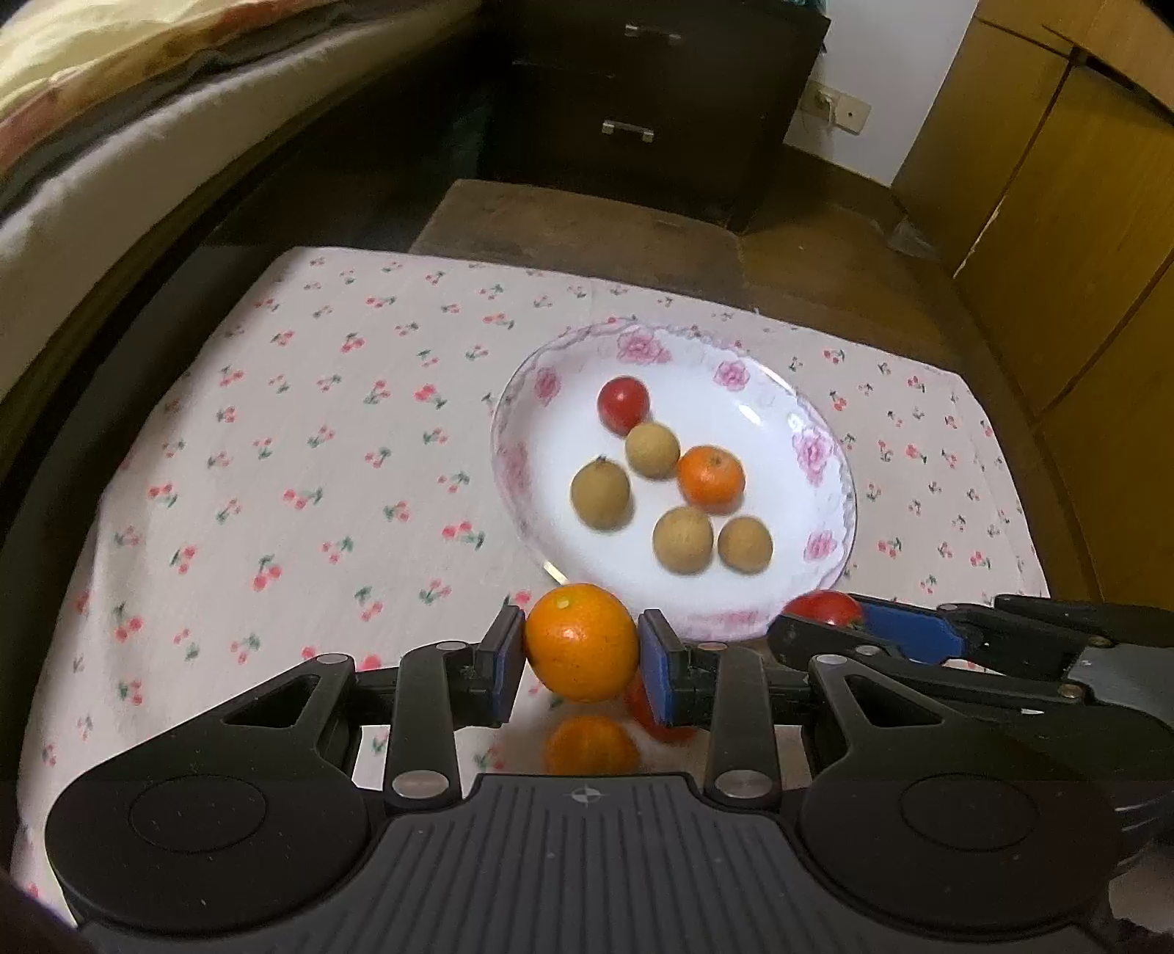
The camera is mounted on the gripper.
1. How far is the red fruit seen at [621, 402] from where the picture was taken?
27.6 cm
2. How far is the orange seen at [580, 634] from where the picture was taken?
14.1 cm
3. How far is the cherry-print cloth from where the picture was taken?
24.1 cm
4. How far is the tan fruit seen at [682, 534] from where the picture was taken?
23.8 cm
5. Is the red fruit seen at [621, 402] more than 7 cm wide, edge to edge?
No
